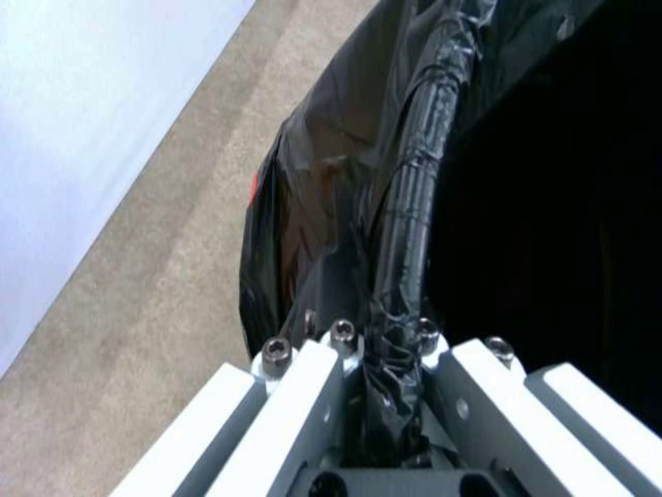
[request] Please report the distance between the lens and the point at <85, 375>. Reply in plain English.
[reply] Somewhere near 0.462 m.
[request] what depth is the point at <99, 38> at
Reply in plain English.
[reply] Roughly 0.472 m.
[request] I'd like the distance from the camera to the point at <67, 163>. Reply in plain English.
[reply] About 0.462 m from the camera.
[request] What's the depth of the point at <444, 110> in this frame? Reply in plain English.
[reply] I'd estimate 0.090 m.
[request] For the log: distance between the point at <85, 375> and the point at <189, 321>? Reply in plain English.
[reply] It comes to 0.143 m.
